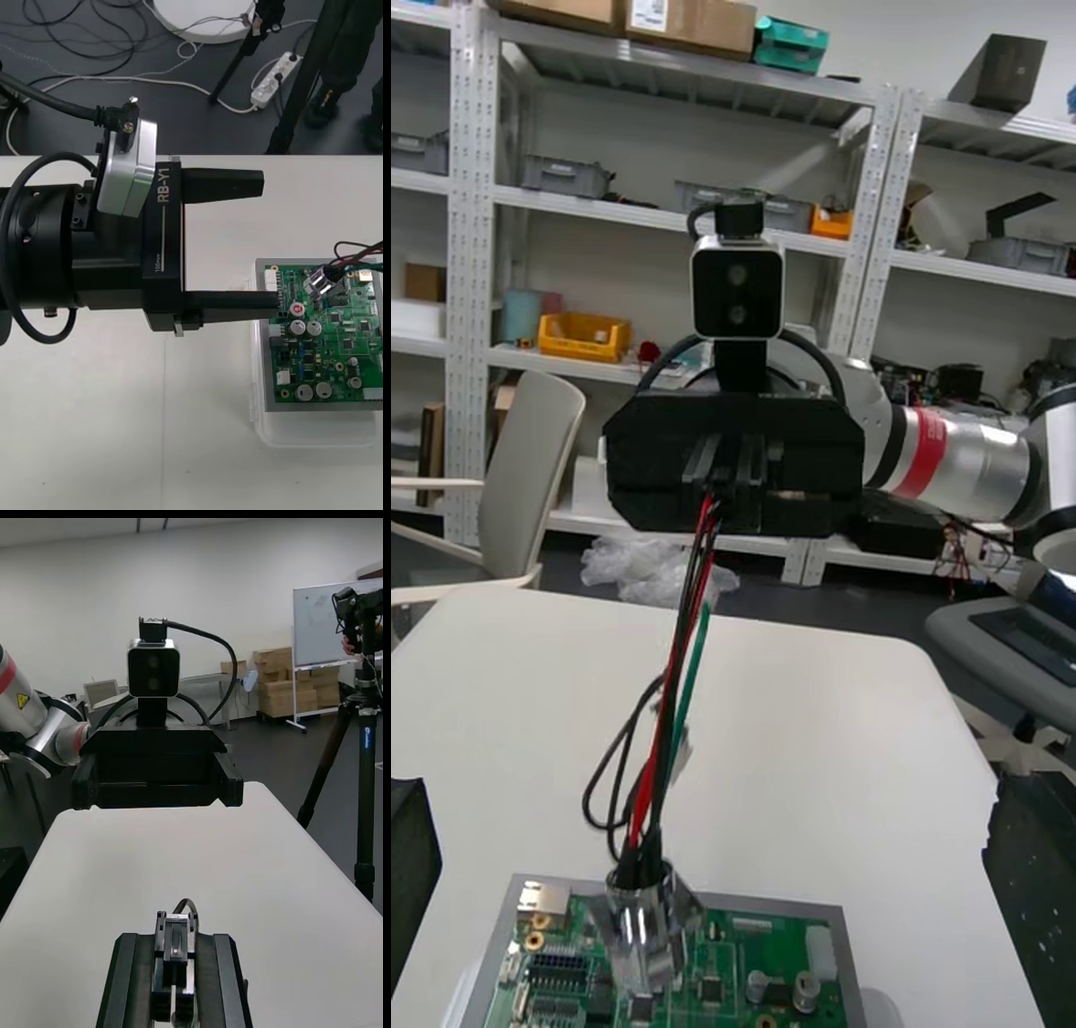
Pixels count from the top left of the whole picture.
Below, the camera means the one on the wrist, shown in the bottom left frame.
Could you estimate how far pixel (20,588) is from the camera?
429.3 cm.
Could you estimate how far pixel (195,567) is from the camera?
444.6 cm.
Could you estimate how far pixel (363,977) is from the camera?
52.7 cm.
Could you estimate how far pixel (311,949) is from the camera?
58.1 cm.
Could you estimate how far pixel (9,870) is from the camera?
195.4 cm.
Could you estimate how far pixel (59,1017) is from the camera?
50.7 cm.
